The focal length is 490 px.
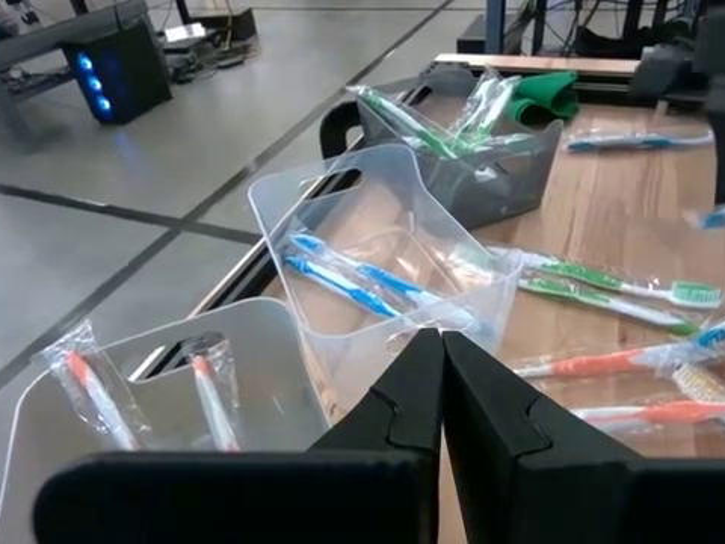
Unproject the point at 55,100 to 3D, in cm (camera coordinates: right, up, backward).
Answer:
(-217.9, 121.9, -362.2)

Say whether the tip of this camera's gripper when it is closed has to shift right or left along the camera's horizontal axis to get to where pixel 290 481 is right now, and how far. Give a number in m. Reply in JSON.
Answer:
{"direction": "left", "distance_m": 0.023}

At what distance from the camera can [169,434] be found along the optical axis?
306 millimetres

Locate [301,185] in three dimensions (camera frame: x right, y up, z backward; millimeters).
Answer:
(-50, 72, -410)

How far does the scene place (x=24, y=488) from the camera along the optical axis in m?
0.219

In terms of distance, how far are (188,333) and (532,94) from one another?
0.506 metres

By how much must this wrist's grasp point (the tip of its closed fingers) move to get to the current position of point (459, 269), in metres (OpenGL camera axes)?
(0.059, 0.022, -0.275)

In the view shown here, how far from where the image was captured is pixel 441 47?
144.95 inches

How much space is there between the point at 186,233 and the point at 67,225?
2.003ft

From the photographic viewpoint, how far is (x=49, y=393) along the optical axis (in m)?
0.252

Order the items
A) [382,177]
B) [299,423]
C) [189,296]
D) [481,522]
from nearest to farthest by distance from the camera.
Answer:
[481,522] < [299,423] < [382,177] < [189,296]

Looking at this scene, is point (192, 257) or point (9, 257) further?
point (9, 257)

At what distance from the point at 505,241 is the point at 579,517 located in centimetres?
40.5

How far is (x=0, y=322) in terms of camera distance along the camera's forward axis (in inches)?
70.88

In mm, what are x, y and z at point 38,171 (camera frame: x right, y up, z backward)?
(-1755, 545, -2773)

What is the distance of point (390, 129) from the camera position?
1.567ft

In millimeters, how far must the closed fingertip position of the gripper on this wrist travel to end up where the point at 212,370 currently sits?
206

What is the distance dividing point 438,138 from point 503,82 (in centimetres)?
11.2

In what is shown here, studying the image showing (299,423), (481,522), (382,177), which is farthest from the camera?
(382,177)

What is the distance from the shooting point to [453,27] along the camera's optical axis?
4.031m

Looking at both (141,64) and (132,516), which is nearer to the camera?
(132,516)

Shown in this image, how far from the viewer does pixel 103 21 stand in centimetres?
310.9

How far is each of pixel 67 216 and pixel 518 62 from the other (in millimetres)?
2255

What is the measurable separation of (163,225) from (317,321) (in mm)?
1976

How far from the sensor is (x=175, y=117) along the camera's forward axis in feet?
10.442

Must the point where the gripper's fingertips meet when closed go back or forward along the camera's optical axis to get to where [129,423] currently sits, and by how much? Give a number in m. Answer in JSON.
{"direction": "forward", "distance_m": 0.135}

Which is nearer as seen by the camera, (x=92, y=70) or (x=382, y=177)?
(x=382, y=177)
